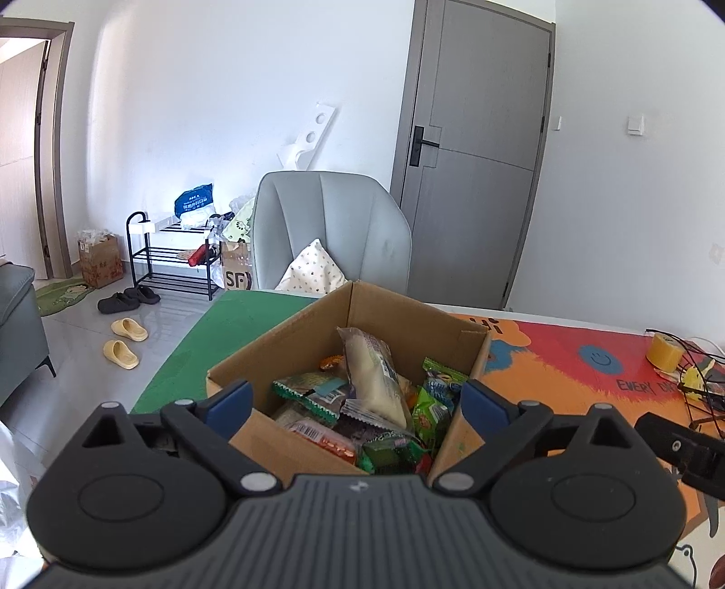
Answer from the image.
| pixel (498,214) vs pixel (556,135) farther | pixel (498,214) |
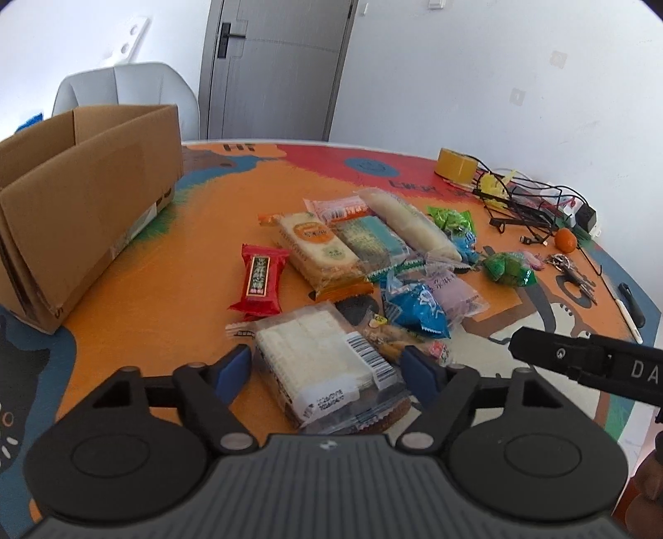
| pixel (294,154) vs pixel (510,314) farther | pixel (294,154) |
